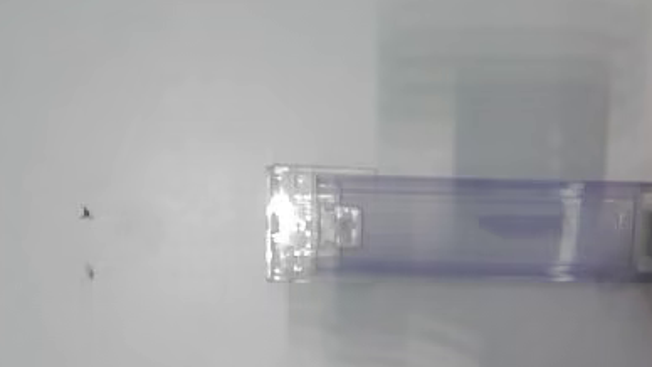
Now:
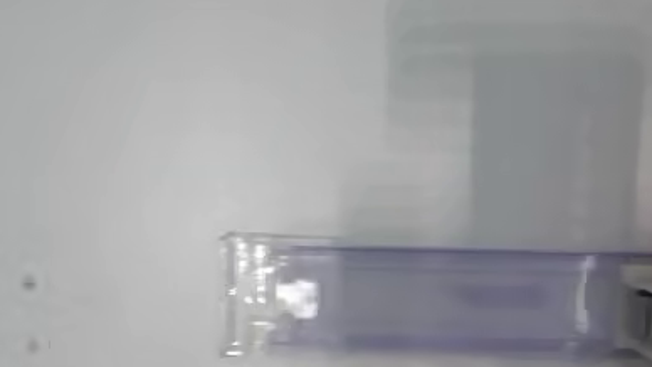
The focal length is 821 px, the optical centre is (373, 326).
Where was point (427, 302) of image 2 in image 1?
[461, 232]
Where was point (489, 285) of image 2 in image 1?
[518, 215]
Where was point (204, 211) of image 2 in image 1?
[253, 147]
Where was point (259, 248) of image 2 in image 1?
[303, 178]
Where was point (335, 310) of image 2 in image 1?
[376, 237]
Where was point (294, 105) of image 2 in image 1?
[339, 45]
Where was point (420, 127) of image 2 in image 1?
[455, 66]
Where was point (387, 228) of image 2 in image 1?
[424, 162]
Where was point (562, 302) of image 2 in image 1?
[585, 230]
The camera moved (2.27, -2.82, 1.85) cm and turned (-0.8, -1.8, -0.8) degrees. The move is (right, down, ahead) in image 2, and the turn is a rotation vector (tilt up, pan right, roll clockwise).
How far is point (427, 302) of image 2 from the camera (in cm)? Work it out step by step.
In image 1: (461, 232)
Lens distortion: small
With the camera's turn undone = (461, 232) rotated by (0.8, 1.8, 0.8) degrees = (489, 221)
Parallax in y = 221 − 302 = -81 px
Pixels from centre = 221 − 326 = -105 px
Depth = (focal length × move down − pixels from centre × move ahead) / parallax = (821 × (-2.82) − (-105) × 1.85) / (-81) = (-2315.22 − (-194.25)) / (-81) = -2120.97 / (-81) = 26.2 cm
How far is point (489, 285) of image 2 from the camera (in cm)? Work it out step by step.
In image 1: (518, 215)
Lens distortion: small
With the camera's turn undone = (518, 215) rotated by (0.8, 1.8, 0.8) degrees = (547, 205)
Parallax in y = 205 − 285 = -80 px
Pixels from centre = 205 − 326 = -121 px
Depth = (focal length × move down − pixels from centre × move ahead) / parallax = (821 × (-2.82) − (-121) × 1.85) / (-80) = (-2315.22 − (-223.85)) / (-80) = -2091.37 / (-80) = 26.1 cm
